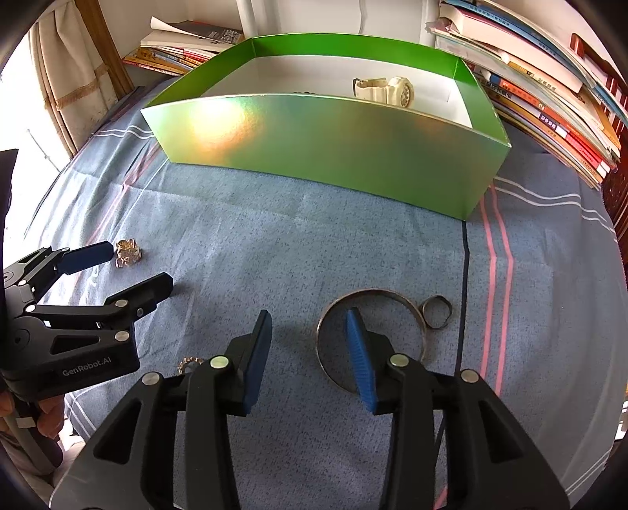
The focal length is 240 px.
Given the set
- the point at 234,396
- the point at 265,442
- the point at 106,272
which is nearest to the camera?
the point at 234,396

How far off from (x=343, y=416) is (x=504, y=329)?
112 millimetres

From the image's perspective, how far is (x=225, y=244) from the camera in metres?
0.16

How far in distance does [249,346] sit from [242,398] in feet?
0.08

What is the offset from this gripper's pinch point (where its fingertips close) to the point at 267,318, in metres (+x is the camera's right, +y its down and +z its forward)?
(-0.021, -0.006, -0.019)

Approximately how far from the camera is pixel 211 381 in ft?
0.21

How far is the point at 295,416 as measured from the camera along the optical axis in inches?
4.15

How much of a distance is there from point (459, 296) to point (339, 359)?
8.1 cm

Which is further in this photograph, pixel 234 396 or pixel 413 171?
pixel 413 171

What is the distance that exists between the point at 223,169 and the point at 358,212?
0.403 feet

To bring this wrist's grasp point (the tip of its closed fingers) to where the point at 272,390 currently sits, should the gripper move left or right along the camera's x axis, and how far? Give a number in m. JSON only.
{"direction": "left", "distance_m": 0.021}

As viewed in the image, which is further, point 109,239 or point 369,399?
point 109,239

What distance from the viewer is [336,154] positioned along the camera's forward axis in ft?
0.47

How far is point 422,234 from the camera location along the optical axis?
0.15 m

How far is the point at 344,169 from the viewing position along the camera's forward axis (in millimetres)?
152

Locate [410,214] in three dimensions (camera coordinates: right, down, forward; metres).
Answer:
(0.069, -0.028, 0.156)

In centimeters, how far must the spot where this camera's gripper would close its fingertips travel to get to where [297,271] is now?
3.2

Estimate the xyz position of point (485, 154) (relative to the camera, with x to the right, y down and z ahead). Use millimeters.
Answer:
(94, -54, 96)

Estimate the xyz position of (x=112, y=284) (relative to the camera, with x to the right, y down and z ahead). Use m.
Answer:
(-0.165, 0.025, 0.151)

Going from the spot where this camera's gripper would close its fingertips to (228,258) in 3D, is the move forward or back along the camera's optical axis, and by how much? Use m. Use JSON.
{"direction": "forward", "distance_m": 0.023}

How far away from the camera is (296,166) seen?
0.16m

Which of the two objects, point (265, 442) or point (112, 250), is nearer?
point (265, 442)

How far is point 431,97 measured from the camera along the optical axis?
0.23m

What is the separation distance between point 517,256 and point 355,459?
0.548 feet

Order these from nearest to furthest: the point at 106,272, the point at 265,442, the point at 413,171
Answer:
1. the point at 265,442
2. the point at 413,171
3. the point at 106,272

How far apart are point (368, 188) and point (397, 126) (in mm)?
56

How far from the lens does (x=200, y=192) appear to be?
18.4 cm
